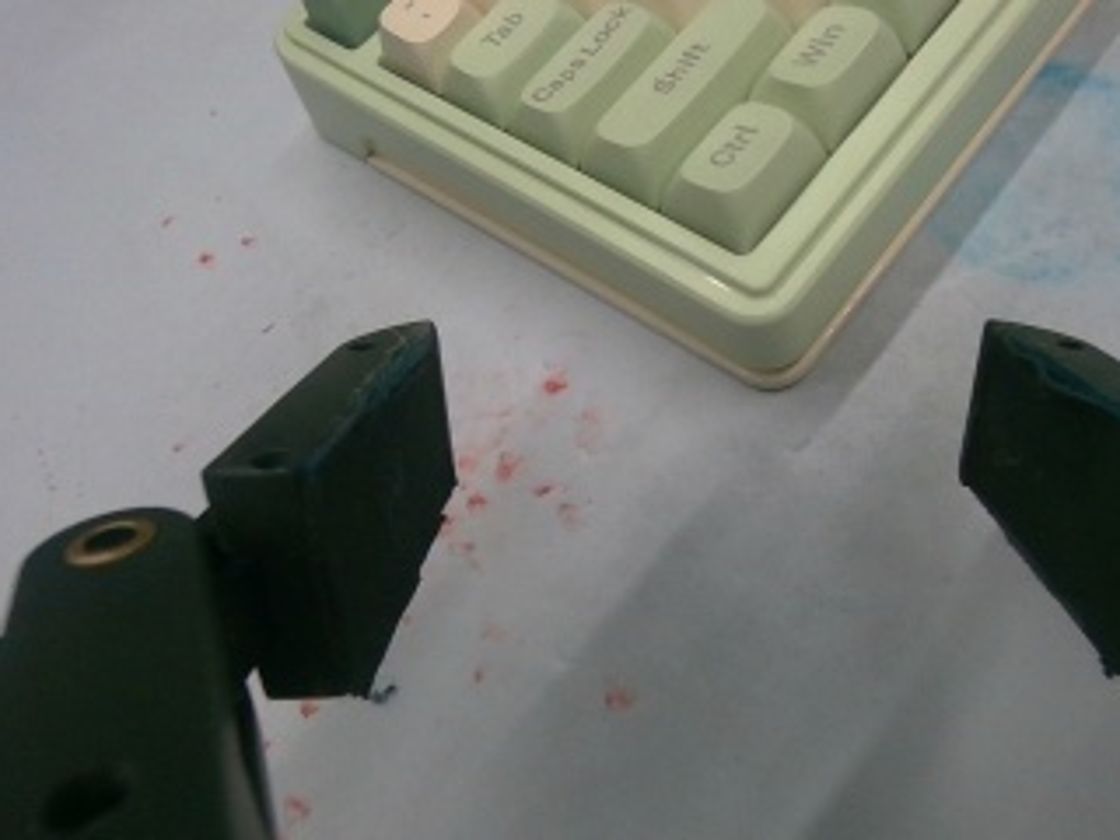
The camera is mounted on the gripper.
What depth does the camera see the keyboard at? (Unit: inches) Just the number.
5
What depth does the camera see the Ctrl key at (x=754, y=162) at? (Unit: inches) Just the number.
5
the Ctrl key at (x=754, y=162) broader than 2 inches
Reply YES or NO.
NO
